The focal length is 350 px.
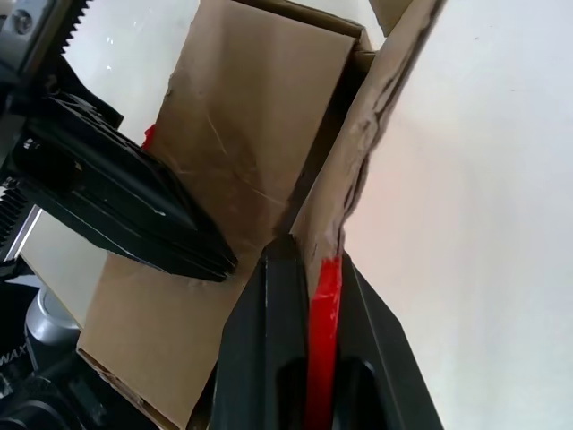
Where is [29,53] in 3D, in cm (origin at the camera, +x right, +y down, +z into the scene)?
(-6.6, -4.2, 9.2)

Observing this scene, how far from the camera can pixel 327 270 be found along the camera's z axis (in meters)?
0.067

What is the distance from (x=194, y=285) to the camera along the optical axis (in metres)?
0.107

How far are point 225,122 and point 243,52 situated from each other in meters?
0.022

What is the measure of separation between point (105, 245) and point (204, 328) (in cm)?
3.8

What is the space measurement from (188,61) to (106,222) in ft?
0.196

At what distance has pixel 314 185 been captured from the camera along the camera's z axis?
0.326ft

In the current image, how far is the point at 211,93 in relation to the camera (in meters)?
0.116

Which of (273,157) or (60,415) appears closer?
(273,157)

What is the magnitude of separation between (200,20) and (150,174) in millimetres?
55

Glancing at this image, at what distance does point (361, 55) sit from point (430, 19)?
33 millimetres

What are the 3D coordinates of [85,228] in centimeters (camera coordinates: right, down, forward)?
(-5.7, 0.5, 10.3)

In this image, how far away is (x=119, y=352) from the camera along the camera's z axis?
116 millimetres

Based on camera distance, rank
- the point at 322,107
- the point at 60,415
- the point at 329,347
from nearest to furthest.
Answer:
the point at 329,347 < the point at 322,107 < the point at 60,415

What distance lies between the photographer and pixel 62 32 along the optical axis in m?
0.096

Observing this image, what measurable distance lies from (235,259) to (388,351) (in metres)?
0.060

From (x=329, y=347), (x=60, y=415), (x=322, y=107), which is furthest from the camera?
(x=60, y=415)

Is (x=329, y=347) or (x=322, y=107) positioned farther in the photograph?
(x=322, y=107)

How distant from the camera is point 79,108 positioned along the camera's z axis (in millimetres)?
106

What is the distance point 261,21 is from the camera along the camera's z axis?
104mm

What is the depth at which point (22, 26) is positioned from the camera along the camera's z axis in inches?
3.58

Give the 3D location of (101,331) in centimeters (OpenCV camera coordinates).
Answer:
(-6.1, 4.1, 11.9)
